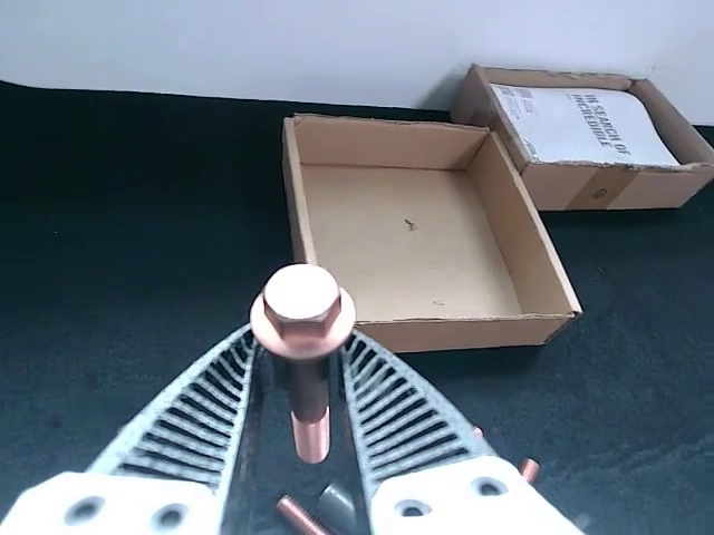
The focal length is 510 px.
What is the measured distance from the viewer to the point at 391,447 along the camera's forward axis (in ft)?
0.283

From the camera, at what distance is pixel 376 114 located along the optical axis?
1.393 ft

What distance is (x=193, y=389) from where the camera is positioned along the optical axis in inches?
3.77

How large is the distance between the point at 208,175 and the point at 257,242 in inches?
2.38

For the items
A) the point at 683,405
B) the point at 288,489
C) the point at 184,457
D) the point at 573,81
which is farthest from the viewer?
the point at 573,81

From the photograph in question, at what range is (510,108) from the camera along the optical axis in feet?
1.312

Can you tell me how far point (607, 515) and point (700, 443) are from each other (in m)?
0.095

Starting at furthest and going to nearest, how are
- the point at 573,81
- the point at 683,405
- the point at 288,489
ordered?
the point at 573,81
the point at 683,405
the point at 288,489

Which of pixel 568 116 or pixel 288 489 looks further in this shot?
pixel 568 116

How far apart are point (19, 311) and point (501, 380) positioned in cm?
25.6

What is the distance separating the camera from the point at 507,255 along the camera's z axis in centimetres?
34.8

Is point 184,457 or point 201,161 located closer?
point 184,457

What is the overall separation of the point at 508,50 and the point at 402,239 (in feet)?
0.651

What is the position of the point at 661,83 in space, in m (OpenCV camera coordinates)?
(0.292, -0.165, 0.472)

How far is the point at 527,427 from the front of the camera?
0.282 meters

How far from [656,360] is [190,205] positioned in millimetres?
321

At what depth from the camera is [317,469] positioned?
0.777ft

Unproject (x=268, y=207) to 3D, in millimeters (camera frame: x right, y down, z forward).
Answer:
(-51, -34, 328)

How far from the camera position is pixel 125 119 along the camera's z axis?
33.8 cm

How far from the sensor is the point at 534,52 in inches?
16.56

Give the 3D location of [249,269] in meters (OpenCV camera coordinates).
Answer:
(-0.056, 0.005, 0.293)

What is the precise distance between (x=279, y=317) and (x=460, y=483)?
0.144 ft
